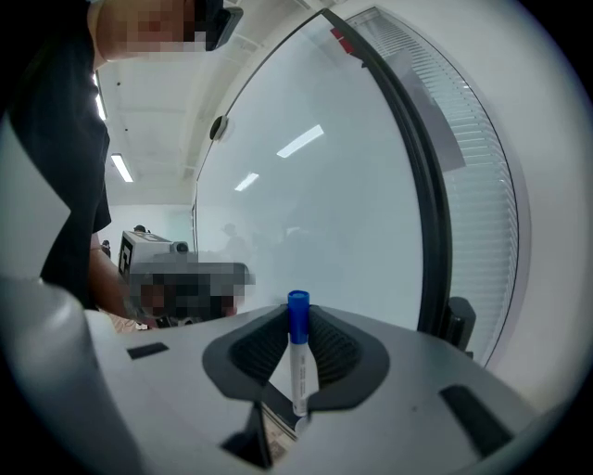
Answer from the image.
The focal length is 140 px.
What's the depth of the spot at [329, 189] in this frame? Report lengths in cm.
14.5 cm.
Now find how far the spot at [199, 209] is from the spot at [285, 121]. Report lengths in cm.
86.5 cm.
Camera distance of the spot at [343, 152]? Report lengths in cm.
12.8 cm.
